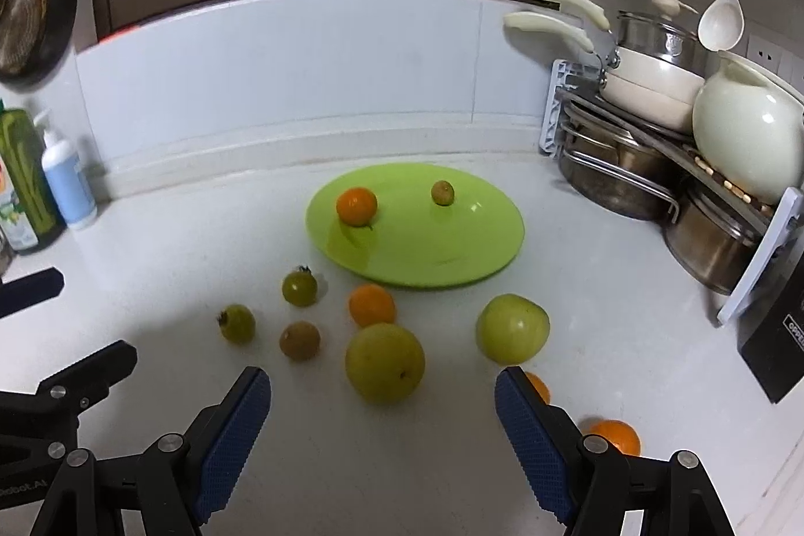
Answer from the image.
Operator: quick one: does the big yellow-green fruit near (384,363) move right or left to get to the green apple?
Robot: right
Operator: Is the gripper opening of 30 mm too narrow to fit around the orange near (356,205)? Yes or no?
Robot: yes
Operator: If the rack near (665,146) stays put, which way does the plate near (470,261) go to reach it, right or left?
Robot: right
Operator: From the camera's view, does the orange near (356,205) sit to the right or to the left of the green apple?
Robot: left
